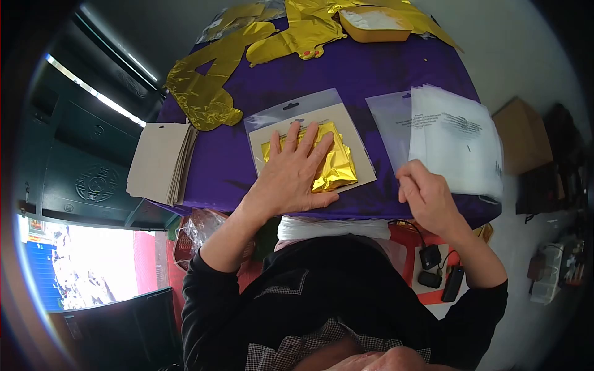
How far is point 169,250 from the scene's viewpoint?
3.644 feet

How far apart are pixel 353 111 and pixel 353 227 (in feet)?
1.020

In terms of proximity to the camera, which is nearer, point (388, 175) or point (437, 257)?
point (388, 175)

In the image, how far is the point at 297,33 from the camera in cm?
39.1

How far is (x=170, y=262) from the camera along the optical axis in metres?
1.094

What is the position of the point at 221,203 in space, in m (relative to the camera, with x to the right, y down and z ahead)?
(-0.163, 0.030, 0.334)

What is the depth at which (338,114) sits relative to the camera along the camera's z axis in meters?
0.341

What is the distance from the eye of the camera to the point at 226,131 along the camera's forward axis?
0.360 meters

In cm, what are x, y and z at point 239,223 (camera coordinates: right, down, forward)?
(-10.3, 5.4, 27.0)

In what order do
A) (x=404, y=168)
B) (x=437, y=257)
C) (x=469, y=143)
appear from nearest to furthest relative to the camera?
(x=404, y=168), (x=469, y=143), (x=437, y=257)

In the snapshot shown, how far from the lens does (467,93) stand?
327mm

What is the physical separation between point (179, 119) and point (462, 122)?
0.672 meters

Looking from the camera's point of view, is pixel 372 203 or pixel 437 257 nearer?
pixel 372 203

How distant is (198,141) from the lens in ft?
1.201

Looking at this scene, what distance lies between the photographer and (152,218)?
3.041 ft

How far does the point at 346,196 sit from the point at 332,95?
0.672 ft

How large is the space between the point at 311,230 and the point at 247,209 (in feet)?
0.836

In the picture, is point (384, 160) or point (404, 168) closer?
point (404, 168)

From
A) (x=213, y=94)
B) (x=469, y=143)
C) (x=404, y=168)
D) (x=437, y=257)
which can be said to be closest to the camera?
(x=404, y=168)

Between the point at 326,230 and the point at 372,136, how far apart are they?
0.273 m

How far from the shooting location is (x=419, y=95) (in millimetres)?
322

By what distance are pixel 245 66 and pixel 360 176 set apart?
0.383 m

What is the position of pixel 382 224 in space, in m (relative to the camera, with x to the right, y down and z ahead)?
(0.225, 0.112, 0.537)
